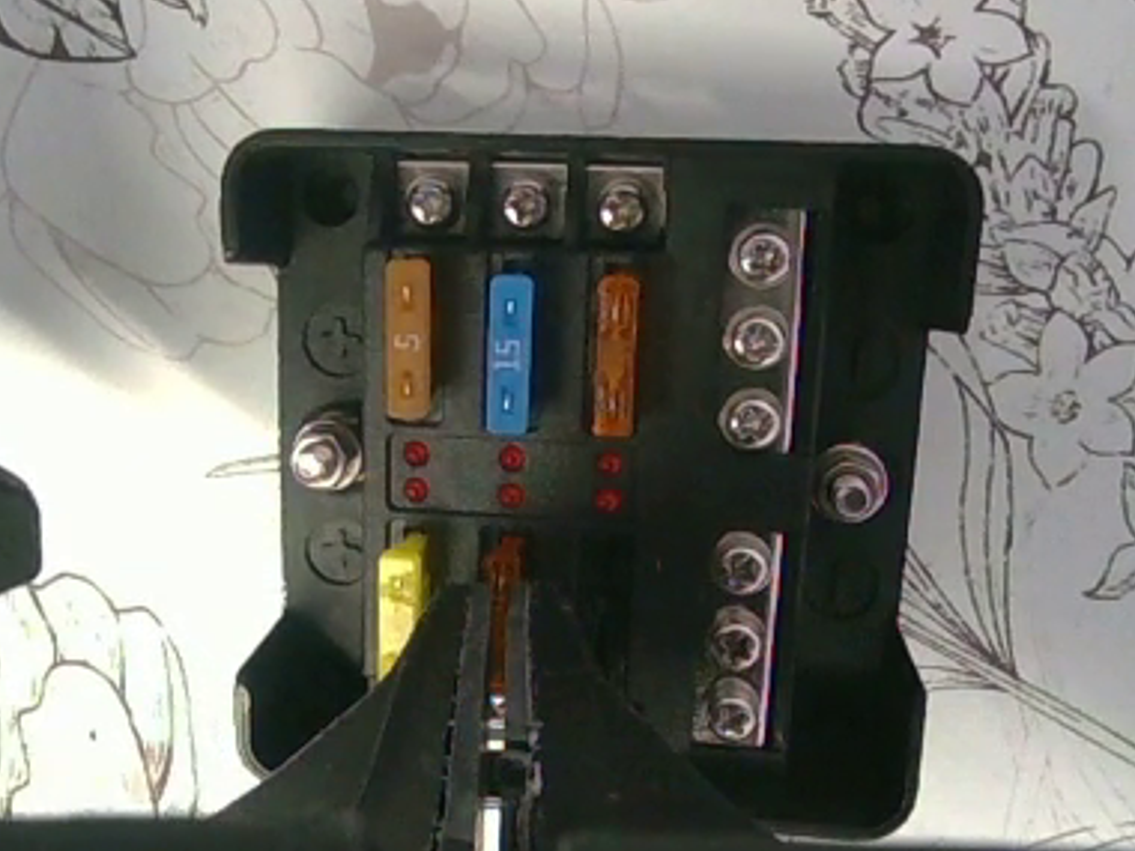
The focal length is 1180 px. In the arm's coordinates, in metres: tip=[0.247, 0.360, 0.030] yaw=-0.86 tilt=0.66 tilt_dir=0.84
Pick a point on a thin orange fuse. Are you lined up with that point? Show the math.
Thin orange fuse: at (506, 562)
Where the gripper would land if it went straight down: (496, 544)
Offset right in the picture ≈ 0.005 m
Offset up in the picture ≈ 0.005 m
Picture right, in the arm's axes = (cos(yaw), sin(yaw)) = (cos(-0.86), sin(-0.86)) = (0.652, -0.758)
Picture up, in the arm's axes = (-sin(yaw), cos(yaw)) = (0.758, 0.652)
Move = offset right * picture right + offset up * picture up = 0.005 * (0.652, -0.758) + 0.005 * (0.758, 0.652) = (0.007, -0.001) m
Goal = tip + move = (0.247, 0.360) + (0.007, -0.001) = (0.254, 0.359) m
Length of the move = sqrt(0.007^2 + (-0.001)^2) = 0.007 m
Lined up (within 0.02 m)? 0.007 < 0.02, so yes
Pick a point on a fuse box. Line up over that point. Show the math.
Fuse box: at (509, 476)
Where the gripper would land if it went straight down: (496, 544)
Offset right in the picture ≈ 0.004 m
Offset up in the picture ≈ 0.016 m
Picture right, in the arm's axes = (cos(yaw), sin(yaw)) = (cos(-0.86), sin(-0.86)) = (0.652, -0.758)
Picture up, in the arm's axes = (-sin(yaw), cos(yaw)) = (0.758, 0.652)
Move = offset right * picture right + offset up * picture up = 0.004 * (0.652, -0.758) + 0.016 * (0.758, 0.652) = (0.015, 0.007) m
Goal = tip + move = (0.247, 0.360) + (0.015, 0.007) = (0.262, 0.367) m
Length of the move = sqrt(0.015^2 + 0.007^2) = 0.017 m
Lined up to begin with (within 0.02 m)? 0.017 < 0.02, so yes
